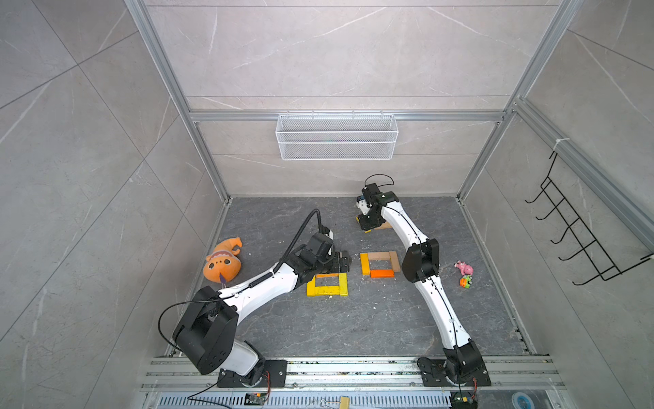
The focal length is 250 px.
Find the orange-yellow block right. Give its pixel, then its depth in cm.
(366, 264), 98.4 cm
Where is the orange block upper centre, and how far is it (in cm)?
(380, 273), 96.6 cm
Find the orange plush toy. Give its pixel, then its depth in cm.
(223, 266), 88.4 cm
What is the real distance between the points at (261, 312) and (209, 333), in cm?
47.1
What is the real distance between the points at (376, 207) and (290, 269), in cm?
39.2
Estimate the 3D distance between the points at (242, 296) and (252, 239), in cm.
62.4
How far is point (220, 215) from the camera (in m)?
1.226
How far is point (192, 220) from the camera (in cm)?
97.7
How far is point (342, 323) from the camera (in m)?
0.851
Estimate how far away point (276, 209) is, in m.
1.183
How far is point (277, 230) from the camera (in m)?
1.106
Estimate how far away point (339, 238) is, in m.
1.081
